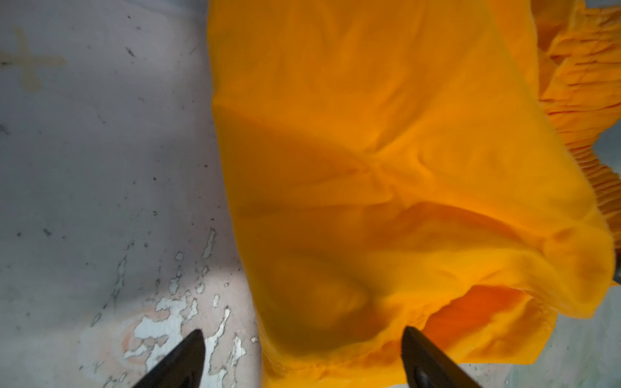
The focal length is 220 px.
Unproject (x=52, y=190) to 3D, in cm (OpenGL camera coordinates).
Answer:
(-11.6, 0.9, -10.1)

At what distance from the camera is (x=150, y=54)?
0.108 meters

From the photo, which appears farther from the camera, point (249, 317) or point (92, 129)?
point (249, 317)

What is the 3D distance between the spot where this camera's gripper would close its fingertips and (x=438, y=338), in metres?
0.125

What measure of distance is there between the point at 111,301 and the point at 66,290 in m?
0.019

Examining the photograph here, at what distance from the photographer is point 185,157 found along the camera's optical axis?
11.7 cm

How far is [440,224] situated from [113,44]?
18.7cm

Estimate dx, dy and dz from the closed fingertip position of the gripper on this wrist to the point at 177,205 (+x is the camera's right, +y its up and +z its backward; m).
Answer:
(-0.067, 0.053, -0.024)

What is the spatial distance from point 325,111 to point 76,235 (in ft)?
0.449

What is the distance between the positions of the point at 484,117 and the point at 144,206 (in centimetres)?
18.6

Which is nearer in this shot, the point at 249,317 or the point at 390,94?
the point at 390,94

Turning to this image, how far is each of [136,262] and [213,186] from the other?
0.054 meters

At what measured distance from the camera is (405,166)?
4.77 inches

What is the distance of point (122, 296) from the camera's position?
113 millimetres

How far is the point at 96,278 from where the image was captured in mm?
109

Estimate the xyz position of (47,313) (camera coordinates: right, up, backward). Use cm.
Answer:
(-12.3, -4.6, -10.4)

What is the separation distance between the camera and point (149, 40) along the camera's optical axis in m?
0.107

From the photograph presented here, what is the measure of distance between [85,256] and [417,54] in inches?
7.44

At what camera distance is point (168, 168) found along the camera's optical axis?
11.5cm

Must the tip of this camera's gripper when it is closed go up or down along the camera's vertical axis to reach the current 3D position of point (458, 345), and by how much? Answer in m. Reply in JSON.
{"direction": "down", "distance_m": 0.042}

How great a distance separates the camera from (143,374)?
0.120m

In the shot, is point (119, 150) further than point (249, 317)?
No

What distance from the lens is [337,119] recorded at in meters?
0.118

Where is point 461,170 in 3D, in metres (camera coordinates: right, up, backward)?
(0.090, 0.021, -0.123)

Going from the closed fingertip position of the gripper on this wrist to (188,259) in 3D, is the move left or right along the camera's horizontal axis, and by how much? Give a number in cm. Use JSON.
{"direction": "left", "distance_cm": 6.3}
